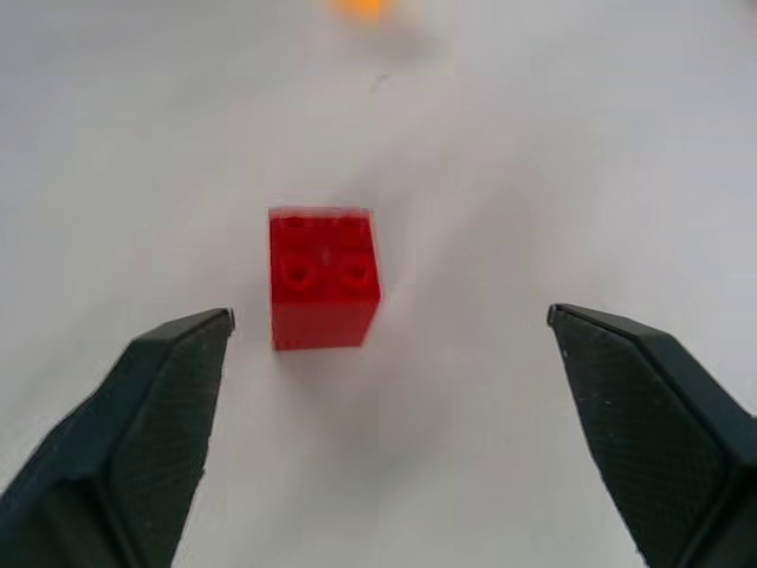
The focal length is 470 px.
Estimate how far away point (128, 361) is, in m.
0.070
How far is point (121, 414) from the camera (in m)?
0.061
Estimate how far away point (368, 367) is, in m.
0.168
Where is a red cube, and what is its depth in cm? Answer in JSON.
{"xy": [322, 278], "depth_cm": 13.7}
